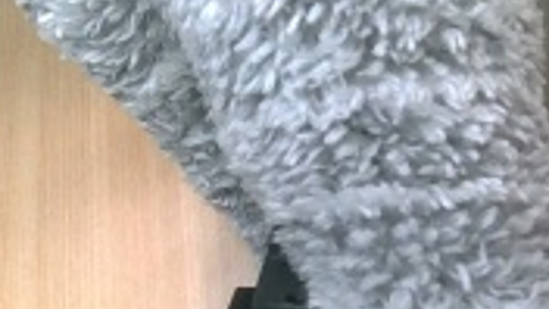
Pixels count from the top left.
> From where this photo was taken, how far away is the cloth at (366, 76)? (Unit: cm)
In camera coordinates, the cloth at (366, 76) has a depth of 7.3 centimeters.
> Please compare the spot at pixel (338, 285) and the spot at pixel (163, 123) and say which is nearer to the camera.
Checking the spot at pixel (338, 285) against the spot at pixel (163, 123), the one with less depth is the spot at pixel (338, 285).
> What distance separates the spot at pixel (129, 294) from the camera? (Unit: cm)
The spot at pixel (129, 294) sits 20.8 centimeters from the camera.
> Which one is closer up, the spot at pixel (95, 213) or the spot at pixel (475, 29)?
Between the spot at pixel (95, 213) and the spot at pixel (475, 29), the one that comes first in depth is the spot at pixel (475, 29).
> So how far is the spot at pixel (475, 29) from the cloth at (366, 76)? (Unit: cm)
The real-world distance between the spot at pixel (475, 29) and the cloth at (366, 76) is approximately 1.3 centimeters.
